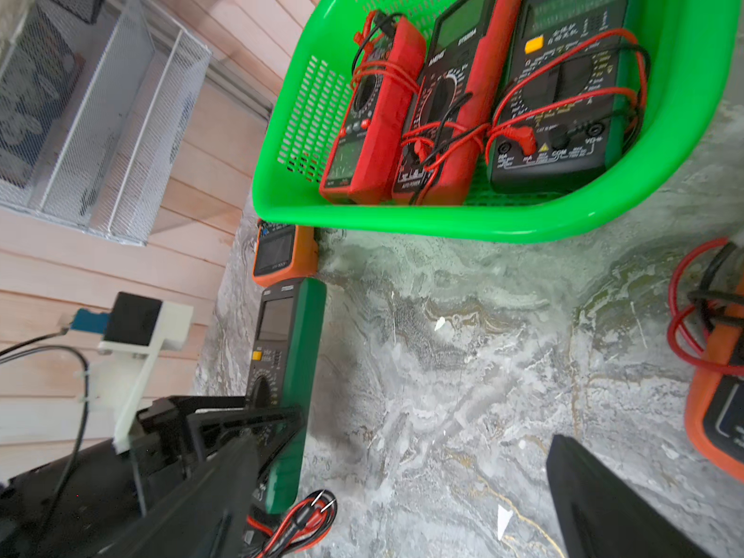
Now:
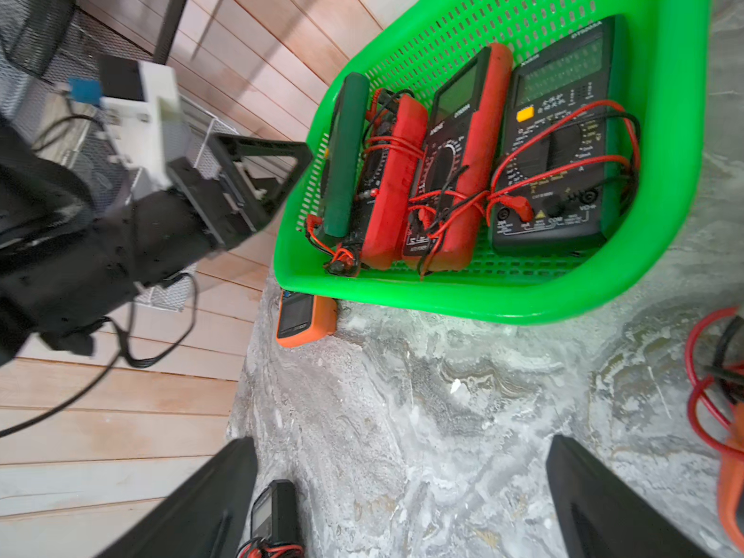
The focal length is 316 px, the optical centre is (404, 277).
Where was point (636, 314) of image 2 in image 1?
[624, 253]
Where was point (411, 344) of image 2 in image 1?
[396, 285]
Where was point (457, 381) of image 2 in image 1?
[441, 319]
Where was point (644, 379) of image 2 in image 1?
[626, 313]
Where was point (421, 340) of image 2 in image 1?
[407, 280]
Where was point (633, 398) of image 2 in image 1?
[613, 331]
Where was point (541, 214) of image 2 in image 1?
[545, 147]
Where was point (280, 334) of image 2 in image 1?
[257, 272]
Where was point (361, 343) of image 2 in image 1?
[343, 284]
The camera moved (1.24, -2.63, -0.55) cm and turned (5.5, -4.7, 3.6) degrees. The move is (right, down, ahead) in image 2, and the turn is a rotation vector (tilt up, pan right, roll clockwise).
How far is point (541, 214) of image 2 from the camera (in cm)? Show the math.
In image 1: (545, 147)
Lens distortion: small, but non-square pixels can throw off triangulation
Depth by eye ≈ 21.0 cm
